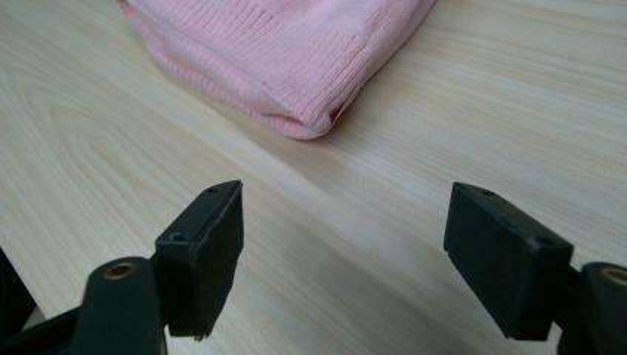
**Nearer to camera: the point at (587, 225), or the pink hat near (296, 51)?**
Pretty sure it's the point at (587, 225).

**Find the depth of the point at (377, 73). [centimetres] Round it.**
Estimated at 16 cm.

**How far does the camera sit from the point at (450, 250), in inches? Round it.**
4 in from the camera.

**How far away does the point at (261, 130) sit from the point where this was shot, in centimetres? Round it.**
Estimated at 16 cm.

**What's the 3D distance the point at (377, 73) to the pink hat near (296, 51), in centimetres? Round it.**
Best guess: 4 cm.

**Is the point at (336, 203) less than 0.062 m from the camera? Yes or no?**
No

